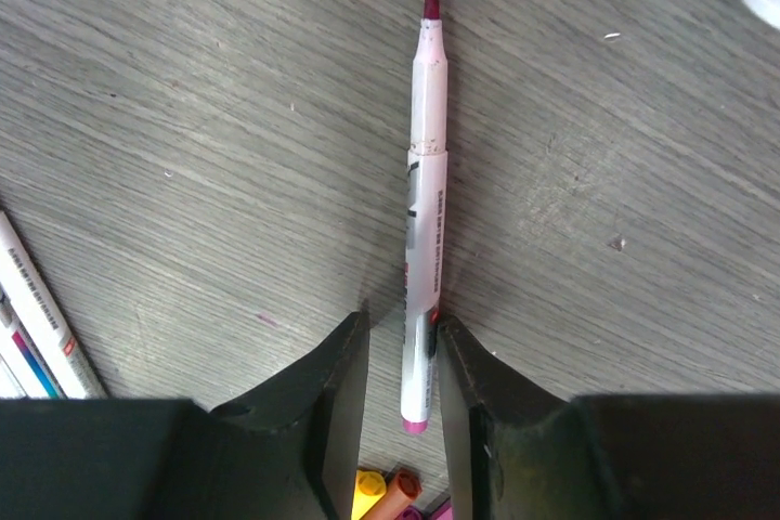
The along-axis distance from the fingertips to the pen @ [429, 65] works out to 22 millimetres.
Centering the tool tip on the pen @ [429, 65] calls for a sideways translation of 8 millimetres to the right.
